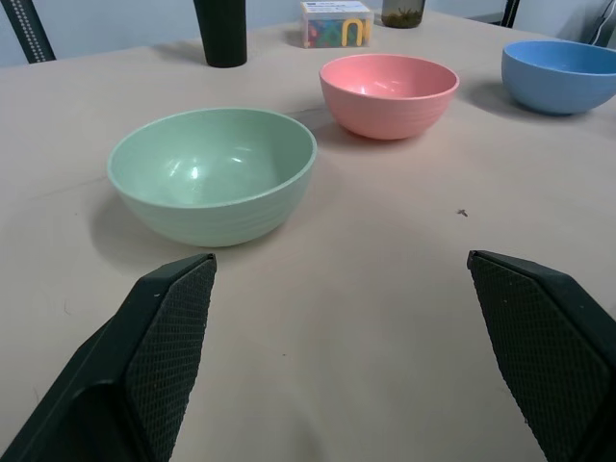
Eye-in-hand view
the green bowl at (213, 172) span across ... 4.5 inches
